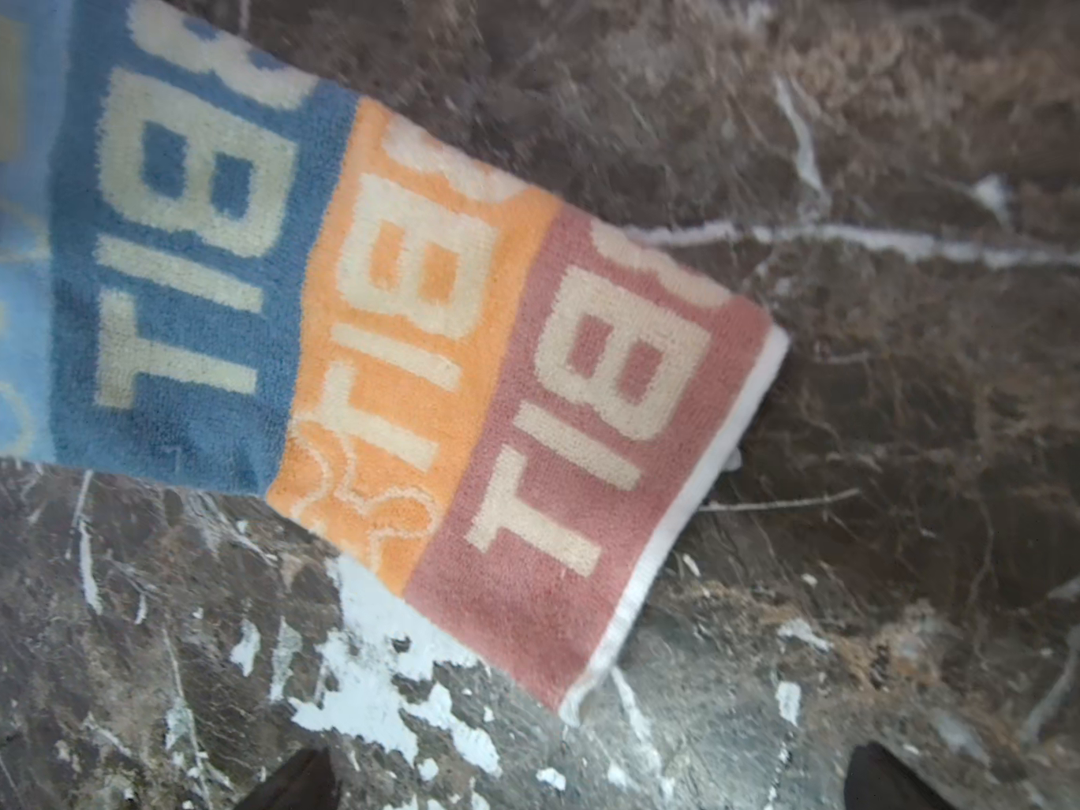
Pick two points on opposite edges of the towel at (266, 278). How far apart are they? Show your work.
True size ≈ 12.5 cm
Opposite edges: (183, 485), (344, 88)
Apparent size = √((344 - 183)² + (485 - 88)²) = 428 px
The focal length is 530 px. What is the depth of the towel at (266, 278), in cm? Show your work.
Depth = focal length × true size / apparent size = 530 × 12.5 / 428 = 15.5 cm
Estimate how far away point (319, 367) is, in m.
0.164
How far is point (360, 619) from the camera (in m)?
0.217
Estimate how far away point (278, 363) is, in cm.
16.5
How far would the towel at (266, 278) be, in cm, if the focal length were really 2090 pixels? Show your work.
Depth = focal length × true size / apparent size = 2090 × 12.5 / 428 = 61.0 cm
